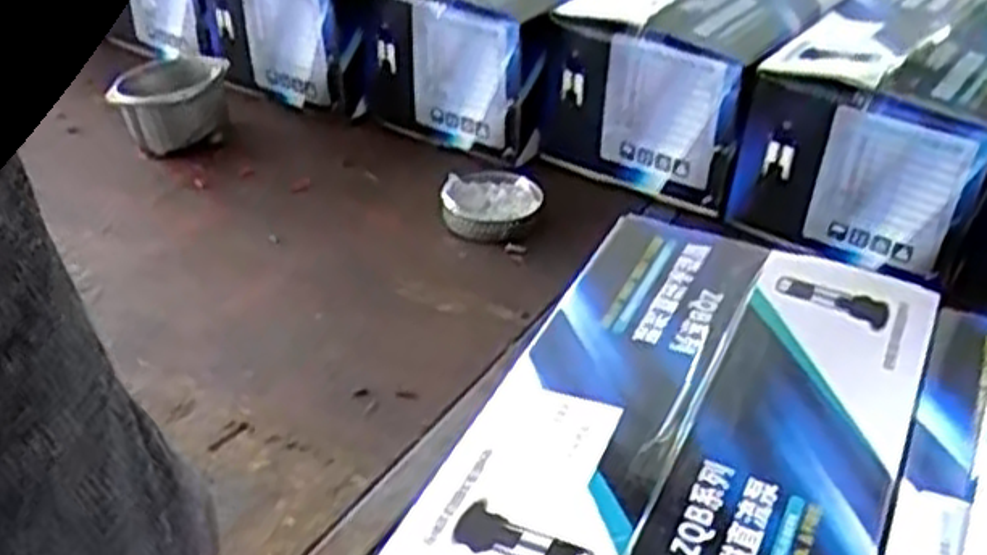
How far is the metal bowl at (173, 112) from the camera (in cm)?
128.8
